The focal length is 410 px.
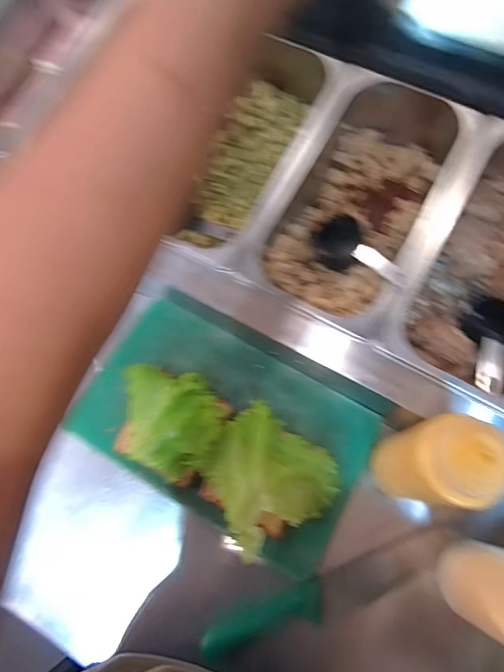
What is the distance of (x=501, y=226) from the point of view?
508mm

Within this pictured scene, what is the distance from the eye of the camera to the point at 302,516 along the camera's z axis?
426mm

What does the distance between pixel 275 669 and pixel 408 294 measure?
0.413 m

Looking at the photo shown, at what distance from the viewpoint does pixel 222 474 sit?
437 mm

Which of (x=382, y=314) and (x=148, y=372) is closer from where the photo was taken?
(x=382, y=314)

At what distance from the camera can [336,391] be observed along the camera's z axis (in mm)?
493

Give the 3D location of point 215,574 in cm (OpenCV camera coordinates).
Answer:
(-3.9, 25.8, 44.5)

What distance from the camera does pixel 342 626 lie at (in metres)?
0.435

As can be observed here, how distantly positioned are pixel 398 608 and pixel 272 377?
0.280m

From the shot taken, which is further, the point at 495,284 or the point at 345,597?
the point at 495,284

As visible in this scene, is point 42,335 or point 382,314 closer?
point 42,335

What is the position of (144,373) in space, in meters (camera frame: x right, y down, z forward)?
(-0.122, 0.043, 0.473)

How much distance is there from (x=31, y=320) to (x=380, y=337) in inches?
14.00

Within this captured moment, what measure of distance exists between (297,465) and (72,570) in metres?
0.283

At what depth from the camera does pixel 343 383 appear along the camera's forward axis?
0.494 m

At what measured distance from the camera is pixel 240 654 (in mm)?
424

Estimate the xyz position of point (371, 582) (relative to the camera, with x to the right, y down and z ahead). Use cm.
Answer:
(13.0, 26.8, 44.3)

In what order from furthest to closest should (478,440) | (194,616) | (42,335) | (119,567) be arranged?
(119,567)
(194,616)
(478,440)
(42,335)

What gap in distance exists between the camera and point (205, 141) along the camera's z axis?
0.154 m

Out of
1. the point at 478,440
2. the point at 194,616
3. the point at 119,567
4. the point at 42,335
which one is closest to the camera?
the point at 42,335

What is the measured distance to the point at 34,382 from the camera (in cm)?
14.5

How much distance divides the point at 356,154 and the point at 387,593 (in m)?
0.525

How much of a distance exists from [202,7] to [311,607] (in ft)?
1.674
